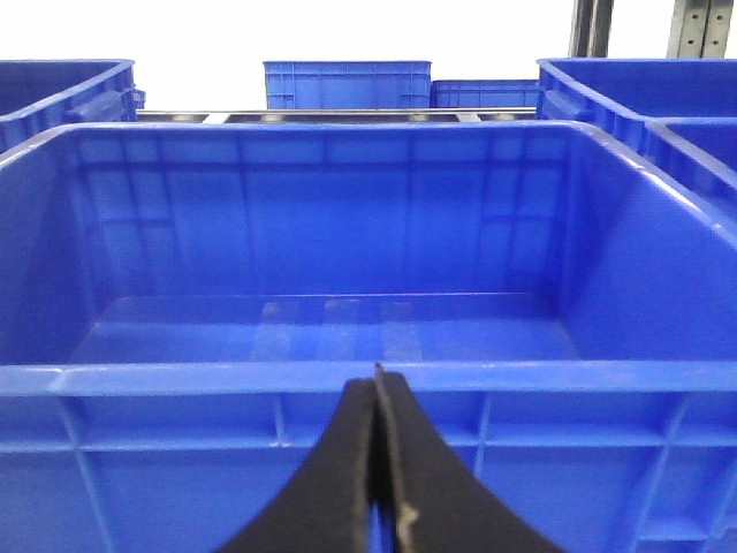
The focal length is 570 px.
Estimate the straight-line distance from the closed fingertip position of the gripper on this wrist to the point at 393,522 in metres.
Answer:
0.041

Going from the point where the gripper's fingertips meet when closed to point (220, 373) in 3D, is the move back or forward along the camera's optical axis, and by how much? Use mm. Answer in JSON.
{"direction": "forward", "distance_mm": 67}

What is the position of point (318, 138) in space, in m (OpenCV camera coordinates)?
(-0.037, -0.100, 0.455)

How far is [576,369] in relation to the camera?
18.6 centimetres

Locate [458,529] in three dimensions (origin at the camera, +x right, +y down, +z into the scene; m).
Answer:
(0.011, 0.030, 0.065)

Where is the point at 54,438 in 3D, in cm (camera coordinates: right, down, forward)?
(-10.4, 5.9, 19.3)

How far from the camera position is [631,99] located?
0.773m

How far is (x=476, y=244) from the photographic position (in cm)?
50.5

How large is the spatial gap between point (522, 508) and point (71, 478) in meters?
0.165

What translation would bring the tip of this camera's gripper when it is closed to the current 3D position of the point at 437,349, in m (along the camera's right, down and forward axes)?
(0.056, 0.039, 0.349)

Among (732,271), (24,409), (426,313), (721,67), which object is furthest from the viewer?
(721,67)

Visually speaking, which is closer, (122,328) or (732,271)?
(732,271)

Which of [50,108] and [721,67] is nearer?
[50,108]

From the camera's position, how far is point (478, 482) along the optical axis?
0.076 m

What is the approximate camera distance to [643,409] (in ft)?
0.627

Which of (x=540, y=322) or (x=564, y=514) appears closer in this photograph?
(x=564, y=514)

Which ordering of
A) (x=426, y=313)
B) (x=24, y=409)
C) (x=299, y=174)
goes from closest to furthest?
(x=24, y=409) → (x=299, y=174) → (x=426, y=313)

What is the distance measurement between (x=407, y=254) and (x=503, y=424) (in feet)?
1.048

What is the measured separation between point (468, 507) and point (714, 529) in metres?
0.207

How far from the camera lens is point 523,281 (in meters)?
0.524

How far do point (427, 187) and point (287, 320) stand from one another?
0.549 feet

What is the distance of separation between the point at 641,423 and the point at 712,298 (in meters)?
0.126

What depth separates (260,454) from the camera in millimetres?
201

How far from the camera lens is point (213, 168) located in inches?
18.33

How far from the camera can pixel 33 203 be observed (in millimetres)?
401

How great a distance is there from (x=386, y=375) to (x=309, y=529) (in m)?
0.048

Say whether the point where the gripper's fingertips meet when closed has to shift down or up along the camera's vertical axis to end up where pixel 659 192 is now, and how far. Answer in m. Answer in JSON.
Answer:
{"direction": "up", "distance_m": 0.073}
